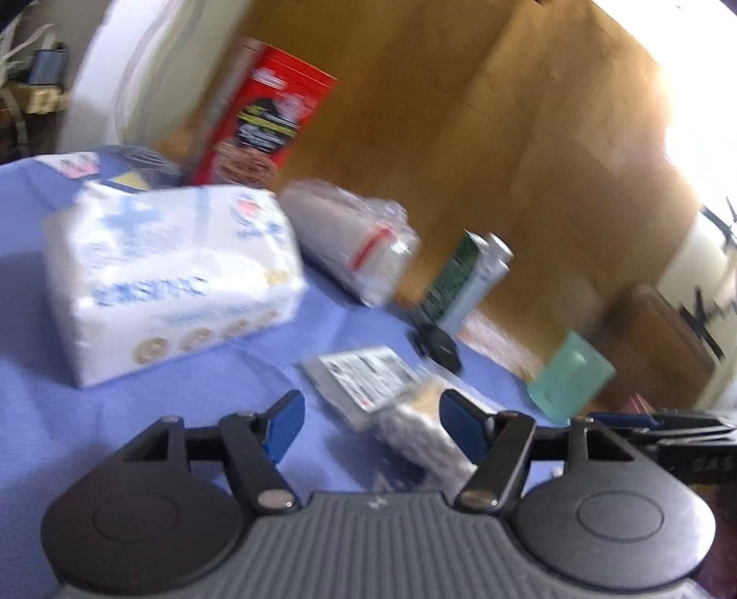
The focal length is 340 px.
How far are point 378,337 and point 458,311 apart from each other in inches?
4.34

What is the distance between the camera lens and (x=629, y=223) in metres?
0.383

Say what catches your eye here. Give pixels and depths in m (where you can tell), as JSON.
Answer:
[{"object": "cotton-swab pack", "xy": [414, 429]}, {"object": "blue cloth", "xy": [239, 369], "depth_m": 0.174}]

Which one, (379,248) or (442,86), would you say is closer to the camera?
(379,248)

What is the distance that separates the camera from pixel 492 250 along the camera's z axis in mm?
333

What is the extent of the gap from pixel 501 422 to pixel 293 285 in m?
0.143

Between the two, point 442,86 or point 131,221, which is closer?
point 131,221

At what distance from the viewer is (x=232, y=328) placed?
0.171 m

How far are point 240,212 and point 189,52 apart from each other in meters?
0.444

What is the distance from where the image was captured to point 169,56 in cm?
34.2

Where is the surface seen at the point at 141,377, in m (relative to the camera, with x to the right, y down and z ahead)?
(-0.109, 0.028, 0.129)

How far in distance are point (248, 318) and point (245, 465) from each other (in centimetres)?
11.8

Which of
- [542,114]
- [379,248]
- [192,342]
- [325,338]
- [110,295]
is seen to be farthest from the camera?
[542,114]

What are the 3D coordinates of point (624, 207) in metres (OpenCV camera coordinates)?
(0.350, -0.155, 0.375)

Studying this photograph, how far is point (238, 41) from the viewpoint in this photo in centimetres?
33.8

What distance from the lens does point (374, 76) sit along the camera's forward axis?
357mm

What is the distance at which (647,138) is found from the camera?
326 millimetres

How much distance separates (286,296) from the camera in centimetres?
19.6
